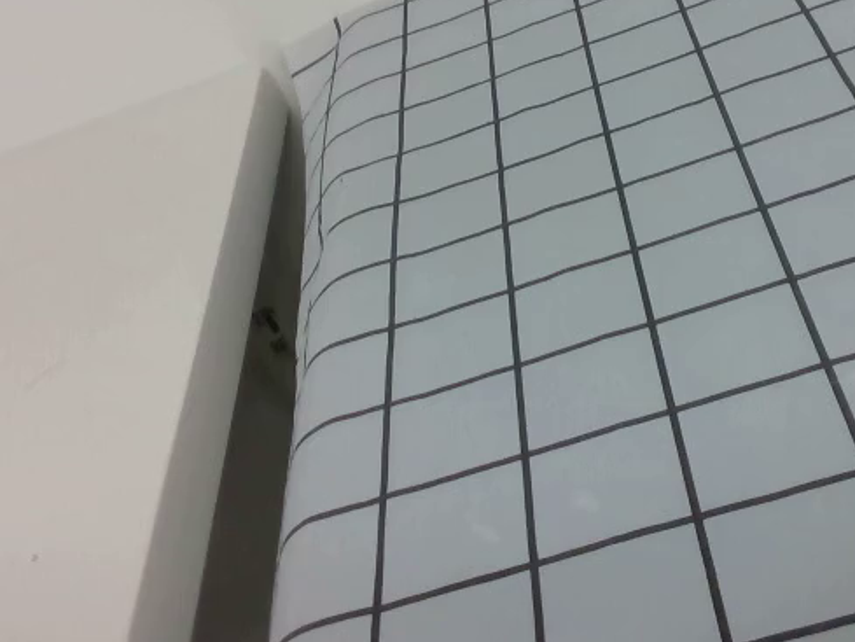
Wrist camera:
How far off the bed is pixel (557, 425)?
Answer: 0.0 cm
